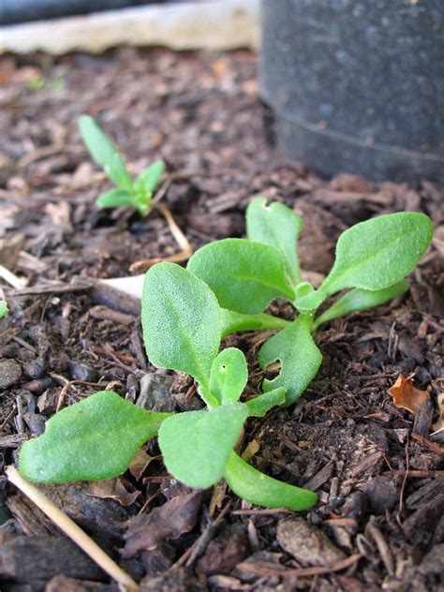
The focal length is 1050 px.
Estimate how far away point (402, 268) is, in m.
0.29
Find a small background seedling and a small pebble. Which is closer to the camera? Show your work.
Small background seedling: at (119, 170), depth ≈ 35.8 cm
Small pebble: at (306, 542), depth ≈ 24.5 cm
Depths: 24.5 < 35.8
Closer: small pebble
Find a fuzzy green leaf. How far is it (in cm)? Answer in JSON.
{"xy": [88, 441], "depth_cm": 25.5}
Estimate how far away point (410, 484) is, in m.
0.26
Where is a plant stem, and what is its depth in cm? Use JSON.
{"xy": [71, 529], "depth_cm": 25.2}
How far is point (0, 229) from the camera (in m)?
0.36
